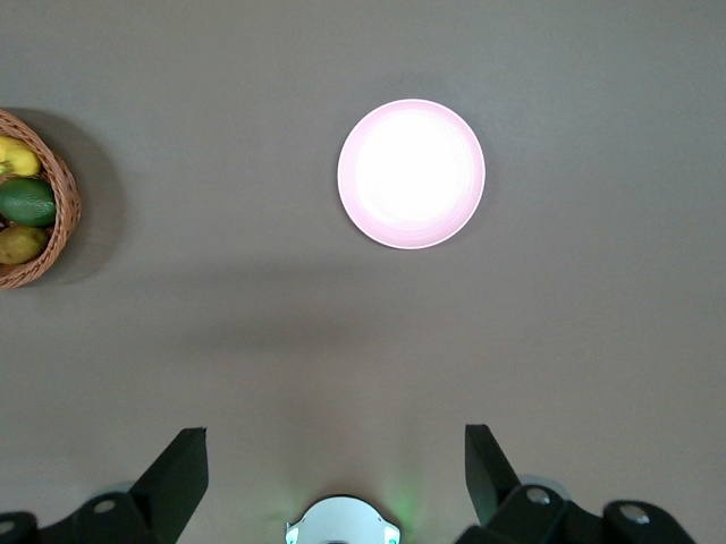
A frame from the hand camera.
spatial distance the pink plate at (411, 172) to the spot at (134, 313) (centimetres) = 46.2
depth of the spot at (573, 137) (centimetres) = 59.3
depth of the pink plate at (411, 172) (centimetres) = 60.2
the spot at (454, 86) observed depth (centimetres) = 58.5
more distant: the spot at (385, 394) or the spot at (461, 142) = spot at (385, 394)
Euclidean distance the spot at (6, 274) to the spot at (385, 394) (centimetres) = 56.0
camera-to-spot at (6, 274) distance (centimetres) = 59.5
